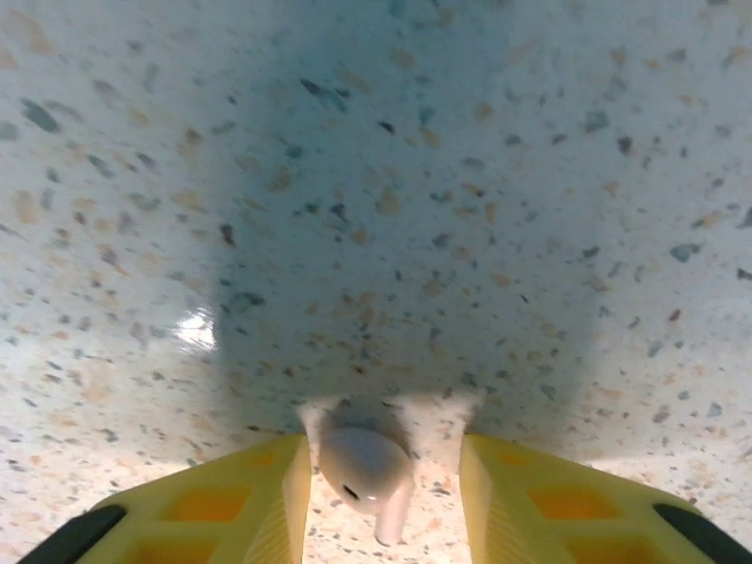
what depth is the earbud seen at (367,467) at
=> About 0.08 metres
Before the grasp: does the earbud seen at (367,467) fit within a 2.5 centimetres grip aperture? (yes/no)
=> Yes
